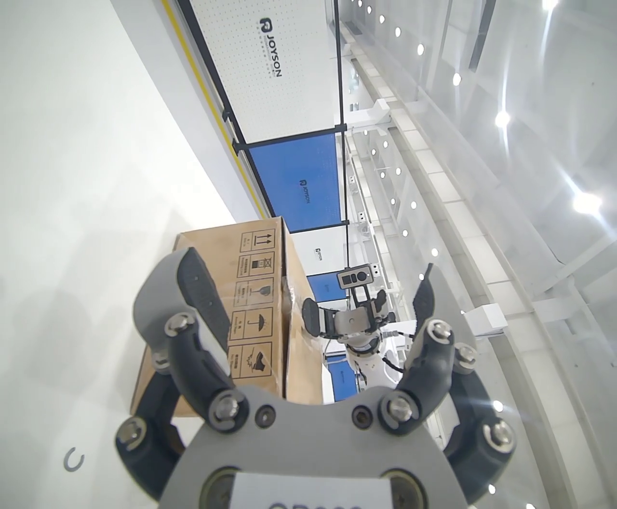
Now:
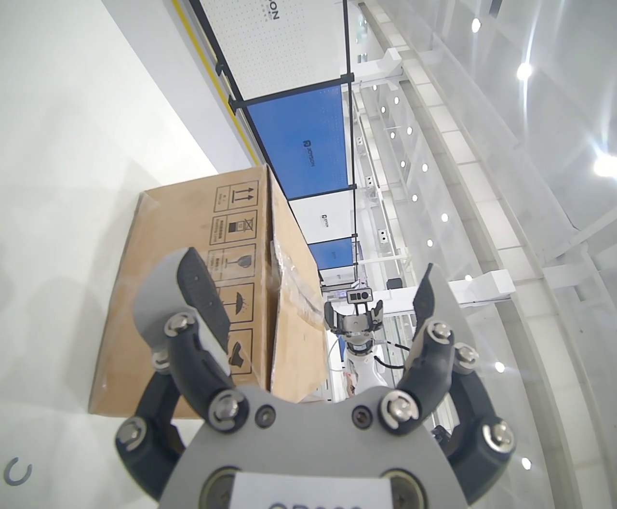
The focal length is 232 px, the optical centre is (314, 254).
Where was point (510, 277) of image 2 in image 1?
[501, 311]
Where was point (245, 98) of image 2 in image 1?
[247, 142]
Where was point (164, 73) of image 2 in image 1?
[177, 119]
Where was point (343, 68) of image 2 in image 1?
[337, 118]
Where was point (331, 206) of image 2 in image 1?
[326, 240]
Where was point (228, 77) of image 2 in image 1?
[233, 123]
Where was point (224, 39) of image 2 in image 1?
[232, 91]
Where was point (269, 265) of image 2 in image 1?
[282, 293]
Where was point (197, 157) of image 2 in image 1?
[217, 203]
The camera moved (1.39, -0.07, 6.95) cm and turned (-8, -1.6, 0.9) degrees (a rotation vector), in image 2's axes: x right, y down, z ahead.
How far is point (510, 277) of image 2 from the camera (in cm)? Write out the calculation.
Same point in image 1: (501, 311)
Lens distortion: too large to triangulate
Estimated depth ≈ 410.0 cm
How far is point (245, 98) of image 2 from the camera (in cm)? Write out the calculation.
Same point in image 1: (247, 142)
Lens distortion: small
With the camera's turn undone = (247, 142) rotated by (8, 1.6, -0.9) degrees = (247, 101)
Parallax in y = 101 - 98 = 3 px, too small to triangulate
Estimated depth ≈ 218.2 cm
